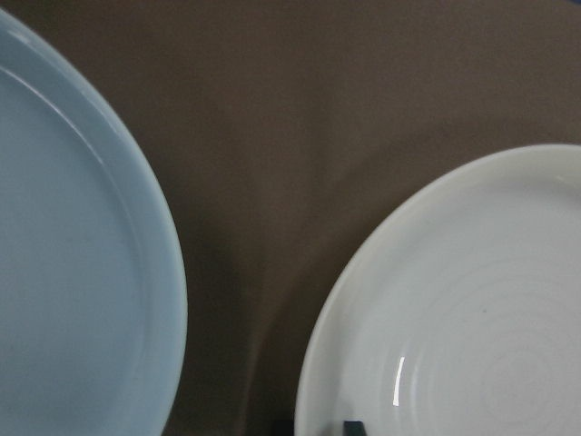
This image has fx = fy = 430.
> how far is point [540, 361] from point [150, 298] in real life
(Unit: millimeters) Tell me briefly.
A straight line from point [150, 298] to point [540, 361] would be 146 mm long.
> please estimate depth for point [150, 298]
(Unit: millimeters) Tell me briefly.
The distance from the camera to point [150, 298] is 136 mm.
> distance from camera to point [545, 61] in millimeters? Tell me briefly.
Looking through the camera, point [545, 61] is about 164 mm away.
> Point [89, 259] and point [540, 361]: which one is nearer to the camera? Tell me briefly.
Between point [89, 259] and point [540, 361], the lens is nearest to point [89, 259].
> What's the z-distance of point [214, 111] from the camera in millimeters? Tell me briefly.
The distance between the lens and point [214, 111] is 143 mm.
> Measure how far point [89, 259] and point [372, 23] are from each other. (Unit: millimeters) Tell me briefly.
A string stretched from point [89, 259] to point [372, 23] would measure 125 mm.
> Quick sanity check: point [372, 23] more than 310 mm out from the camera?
no
